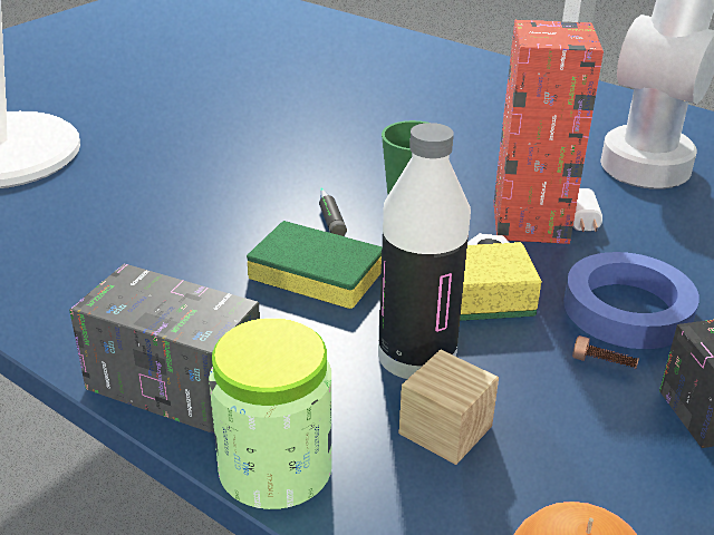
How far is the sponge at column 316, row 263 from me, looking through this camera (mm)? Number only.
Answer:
805
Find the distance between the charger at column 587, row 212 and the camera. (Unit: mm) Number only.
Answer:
894
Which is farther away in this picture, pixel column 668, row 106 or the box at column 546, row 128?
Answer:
pixel column 668, row 106
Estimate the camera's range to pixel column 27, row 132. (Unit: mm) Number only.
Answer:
1033
